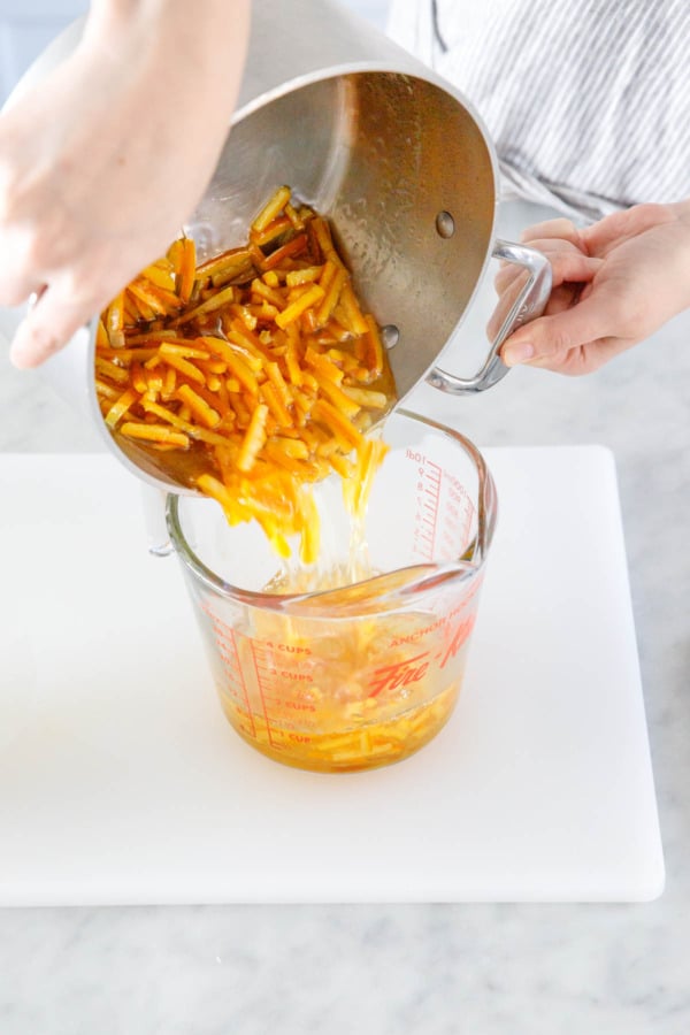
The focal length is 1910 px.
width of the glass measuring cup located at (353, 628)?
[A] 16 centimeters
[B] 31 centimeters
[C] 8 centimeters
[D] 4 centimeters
A
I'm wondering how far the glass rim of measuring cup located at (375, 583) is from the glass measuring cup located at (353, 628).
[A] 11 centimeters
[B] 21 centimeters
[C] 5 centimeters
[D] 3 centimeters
C
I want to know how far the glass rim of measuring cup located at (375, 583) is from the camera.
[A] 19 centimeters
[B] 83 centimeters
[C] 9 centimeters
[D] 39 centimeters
B
